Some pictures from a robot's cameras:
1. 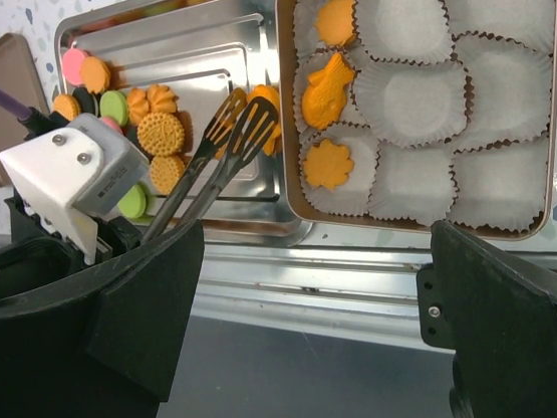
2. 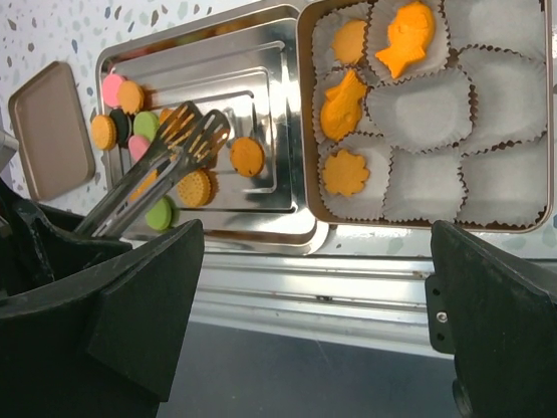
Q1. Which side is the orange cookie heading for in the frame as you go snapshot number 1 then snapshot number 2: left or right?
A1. right

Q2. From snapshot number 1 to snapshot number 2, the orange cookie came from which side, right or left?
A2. left

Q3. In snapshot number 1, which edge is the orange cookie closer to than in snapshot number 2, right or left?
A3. left

